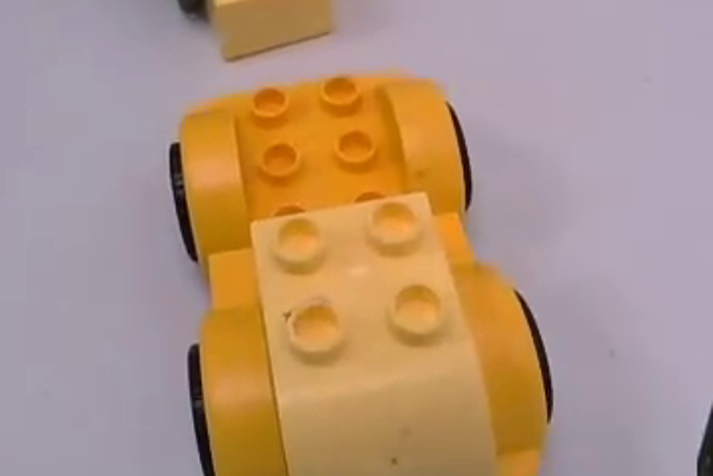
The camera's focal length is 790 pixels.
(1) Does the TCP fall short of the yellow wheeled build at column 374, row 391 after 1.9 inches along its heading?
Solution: Nope
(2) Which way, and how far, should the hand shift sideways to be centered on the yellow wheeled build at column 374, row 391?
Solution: Right by 0.3 inches
